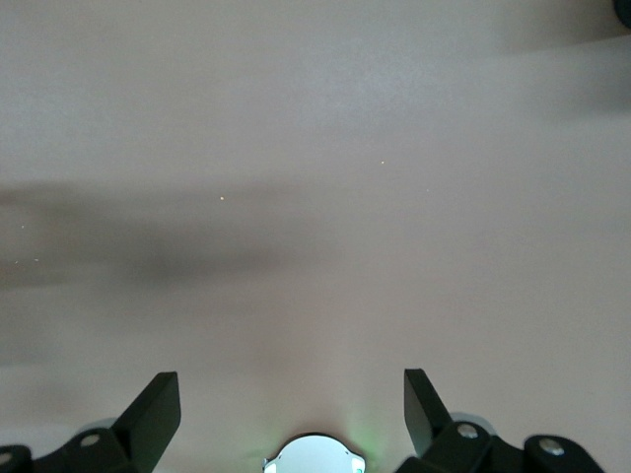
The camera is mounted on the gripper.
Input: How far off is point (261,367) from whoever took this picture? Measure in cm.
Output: Roughly 66.2 cm.
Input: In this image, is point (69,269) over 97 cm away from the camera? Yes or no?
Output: No
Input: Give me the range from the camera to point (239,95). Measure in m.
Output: Maybe 0.538 m.
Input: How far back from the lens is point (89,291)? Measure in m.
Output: 0.617 m.
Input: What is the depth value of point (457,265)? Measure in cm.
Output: The depth is 61.5 cm.
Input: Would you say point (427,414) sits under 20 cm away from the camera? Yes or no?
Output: Yes
